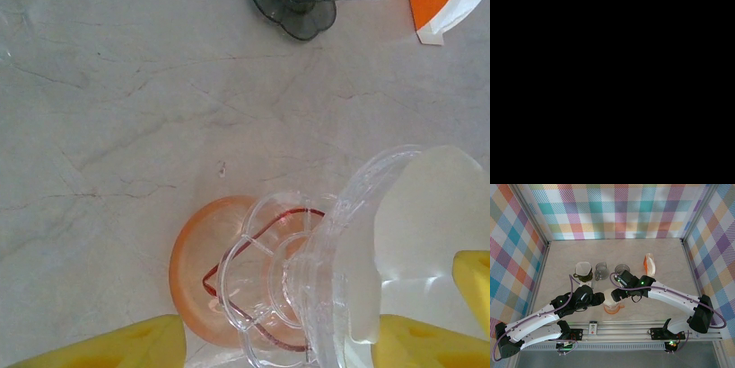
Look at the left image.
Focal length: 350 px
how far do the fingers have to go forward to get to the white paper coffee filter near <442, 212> 5.6cm
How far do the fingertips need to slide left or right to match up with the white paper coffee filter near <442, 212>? right: 6.6cm
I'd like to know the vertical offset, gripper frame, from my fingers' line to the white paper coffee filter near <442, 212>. up: 0.6cm
